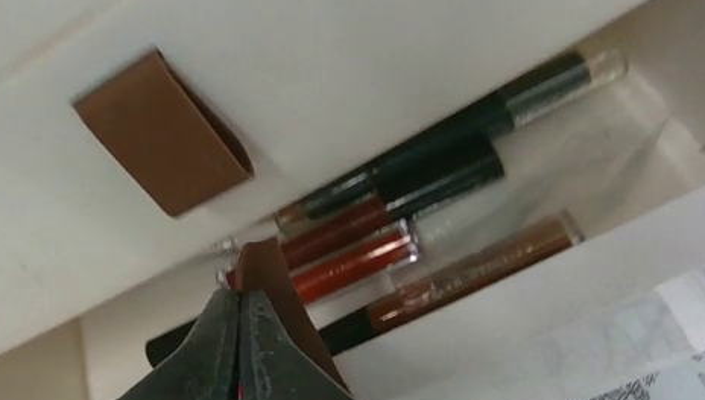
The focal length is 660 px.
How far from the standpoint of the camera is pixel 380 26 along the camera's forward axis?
0.13m

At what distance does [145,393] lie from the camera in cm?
8.3

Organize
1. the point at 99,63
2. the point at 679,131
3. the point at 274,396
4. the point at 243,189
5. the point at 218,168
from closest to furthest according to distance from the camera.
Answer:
the point at 274,396 < the point at 99,63 < the point at 218,168 < the point at 243,189 < the point at 679,131

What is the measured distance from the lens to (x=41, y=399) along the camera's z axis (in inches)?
8.51

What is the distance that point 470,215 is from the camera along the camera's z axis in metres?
0.23

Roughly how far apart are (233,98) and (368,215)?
10.0 cm

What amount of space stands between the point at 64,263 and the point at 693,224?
0.460 ft

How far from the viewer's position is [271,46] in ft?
0.40

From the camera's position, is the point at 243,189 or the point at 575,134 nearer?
the point at 243,189

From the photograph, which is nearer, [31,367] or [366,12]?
[366,12]

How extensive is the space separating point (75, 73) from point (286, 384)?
0.221 feet

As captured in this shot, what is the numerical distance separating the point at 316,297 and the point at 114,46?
0.429 feet

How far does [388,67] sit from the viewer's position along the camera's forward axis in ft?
0.46

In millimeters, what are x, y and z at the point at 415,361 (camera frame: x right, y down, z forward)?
(14, 37, 153)

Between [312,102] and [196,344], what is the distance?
0.06 metres

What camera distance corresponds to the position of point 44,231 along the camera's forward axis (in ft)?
0.47

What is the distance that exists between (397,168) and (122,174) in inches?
4.22

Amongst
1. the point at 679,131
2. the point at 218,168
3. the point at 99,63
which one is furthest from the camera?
the point at 679,131

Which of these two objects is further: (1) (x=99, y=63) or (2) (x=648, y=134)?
(2) (x=648, y=134)

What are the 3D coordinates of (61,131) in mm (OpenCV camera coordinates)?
(-57, -14, 122)

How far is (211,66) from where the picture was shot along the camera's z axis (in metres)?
0.12

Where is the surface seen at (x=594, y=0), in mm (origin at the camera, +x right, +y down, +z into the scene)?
(48, -40, 145)

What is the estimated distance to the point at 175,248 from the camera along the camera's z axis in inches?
6.49
